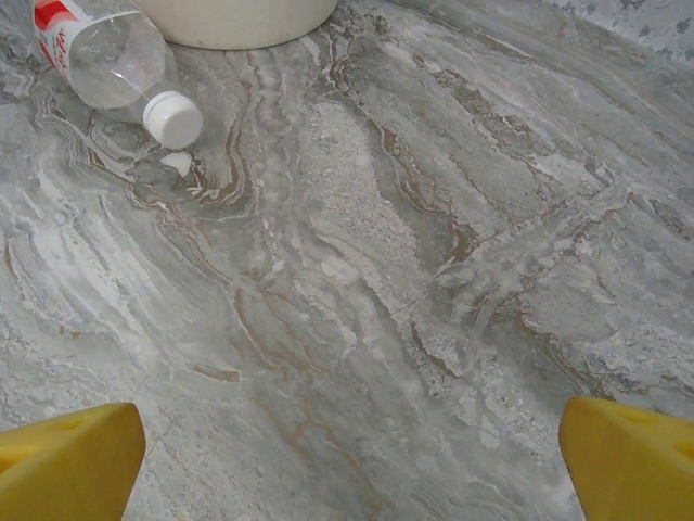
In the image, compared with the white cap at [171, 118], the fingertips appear lower.
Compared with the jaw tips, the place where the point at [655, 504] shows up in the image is lower.
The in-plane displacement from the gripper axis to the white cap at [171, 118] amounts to 10.4 centimetres left and 4.2 centimetres up.
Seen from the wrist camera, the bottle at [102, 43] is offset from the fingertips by 14.9 centimetres left.
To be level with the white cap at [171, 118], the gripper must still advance 19.1 centimetres.
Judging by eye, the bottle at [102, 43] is 25.3 centimetres from the camera.
